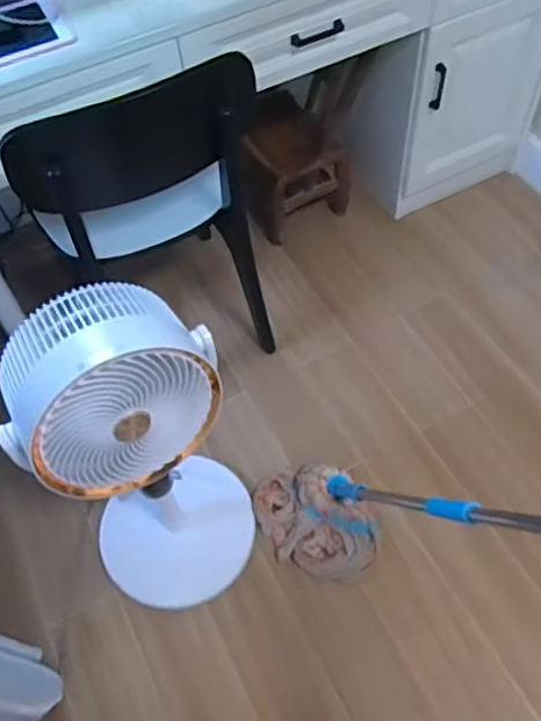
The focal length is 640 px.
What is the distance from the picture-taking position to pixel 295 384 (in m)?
1.597

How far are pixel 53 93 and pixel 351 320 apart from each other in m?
0.897

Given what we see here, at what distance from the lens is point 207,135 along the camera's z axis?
1115mm

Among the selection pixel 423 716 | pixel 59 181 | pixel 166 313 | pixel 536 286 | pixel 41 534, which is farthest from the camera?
pixel 536 286

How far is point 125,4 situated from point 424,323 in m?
1.007

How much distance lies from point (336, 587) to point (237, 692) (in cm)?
27.4

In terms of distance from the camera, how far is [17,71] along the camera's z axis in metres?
1.132

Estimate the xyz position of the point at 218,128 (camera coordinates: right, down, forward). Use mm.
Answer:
(-88, -396, 1095)

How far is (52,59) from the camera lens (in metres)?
1.147

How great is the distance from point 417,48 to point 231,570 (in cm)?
123.8

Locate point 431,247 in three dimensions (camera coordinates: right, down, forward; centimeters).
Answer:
(46.1, -32.5, 185.3)

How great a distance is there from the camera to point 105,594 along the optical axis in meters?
1.307

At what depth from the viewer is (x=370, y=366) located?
1.631 m

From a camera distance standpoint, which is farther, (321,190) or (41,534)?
(321,190)

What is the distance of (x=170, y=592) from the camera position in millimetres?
1298

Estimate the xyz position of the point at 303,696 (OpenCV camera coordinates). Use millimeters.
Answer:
(63, 639, 1230)

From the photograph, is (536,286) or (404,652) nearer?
(404,652)

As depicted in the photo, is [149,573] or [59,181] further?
[149,573]

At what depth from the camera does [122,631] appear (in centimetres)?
127.8

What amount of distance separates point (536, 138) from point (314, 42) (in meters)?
0.874

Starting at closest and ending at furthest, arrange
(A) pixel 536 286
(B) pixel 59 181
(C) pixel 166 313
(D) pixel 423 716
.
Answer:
1. (C) pixel 166 313
2. (B) pixel 59 181
3. (D) pixel 423 716
4. (A) pixel 536 286

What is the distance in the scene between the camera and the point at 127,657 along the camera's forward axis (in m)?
1.257

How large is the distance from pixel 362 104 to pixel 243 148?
12.99 inches
